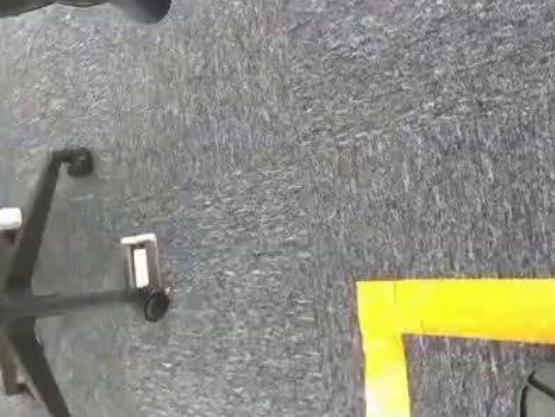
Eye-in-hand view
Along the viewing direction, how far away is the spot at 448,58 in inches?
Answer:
27.1
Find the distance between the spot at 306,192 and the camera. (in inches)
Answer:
33.3
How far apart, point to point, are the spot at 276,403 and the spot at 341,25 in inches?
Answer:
21.4
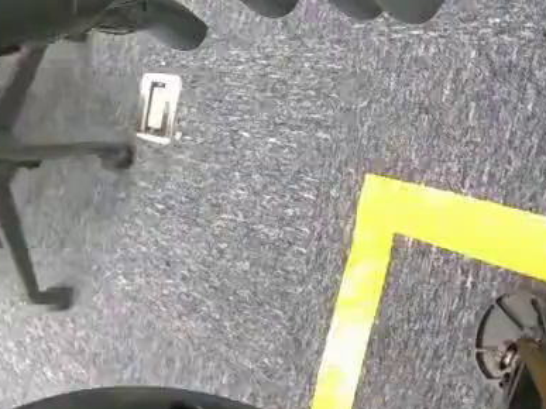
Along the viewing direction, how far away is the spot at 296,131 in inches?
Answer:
34.9
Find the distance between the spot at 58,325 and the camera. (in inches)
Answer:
52.8
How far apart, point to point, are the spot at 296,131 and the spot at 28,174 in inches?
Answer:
35.5
